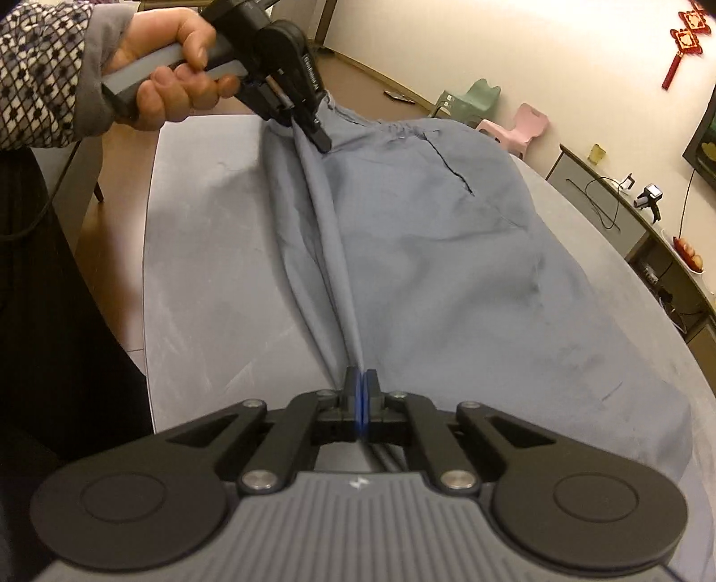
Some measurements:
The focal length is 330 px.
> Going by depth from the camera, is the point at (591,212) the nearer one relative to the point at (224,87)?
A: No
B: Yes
A
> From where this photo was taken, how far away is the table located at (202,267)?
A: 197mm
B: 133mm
A
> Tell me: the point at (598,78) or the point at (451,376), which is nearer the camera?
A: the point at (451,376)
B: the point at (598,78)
A
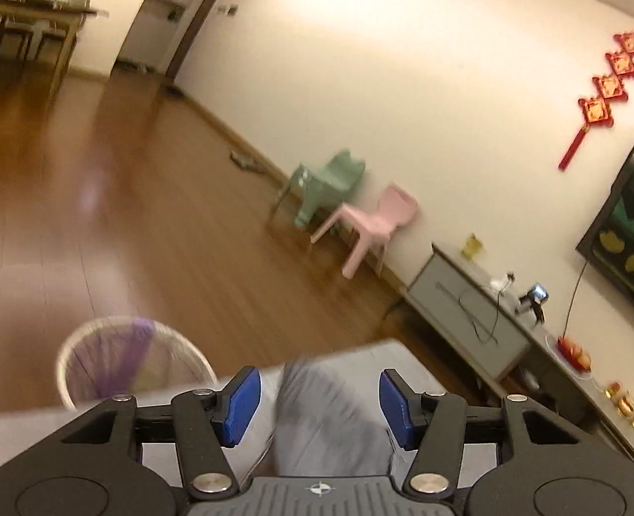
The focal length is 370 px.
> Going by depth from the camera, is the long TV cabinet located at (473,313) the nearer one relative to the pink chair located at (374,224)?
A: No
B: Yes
B
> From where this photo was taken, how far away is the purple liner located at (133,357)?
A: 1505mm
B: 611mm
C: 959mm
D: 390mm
B
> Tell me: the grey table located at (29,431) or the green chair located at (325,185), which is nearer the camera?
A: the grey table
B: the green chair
A
